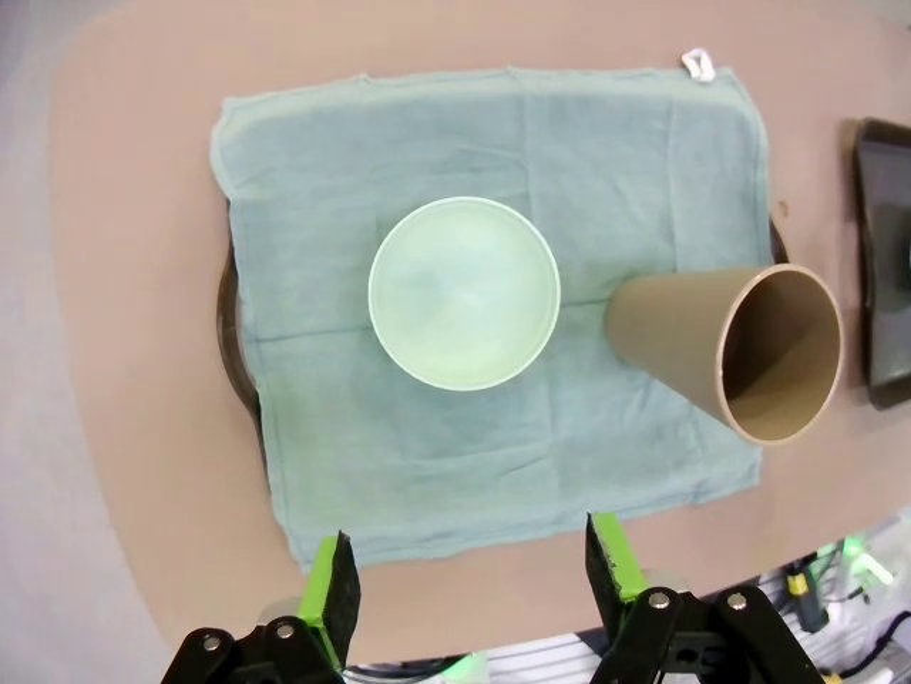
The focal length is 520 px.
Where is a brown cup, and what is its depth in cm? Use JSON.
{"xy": [706, 335], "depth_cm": 22.7}
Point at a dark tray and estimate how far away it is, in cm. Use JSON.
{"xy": [880, 207], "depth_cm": 39.4}
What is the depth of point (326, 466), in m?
0.359
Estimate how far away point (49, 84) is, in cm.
27.8
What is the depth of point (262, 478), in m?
0.363
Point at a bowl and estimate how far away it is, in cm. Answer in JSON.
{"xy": [463, 291], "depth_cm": 34.5}
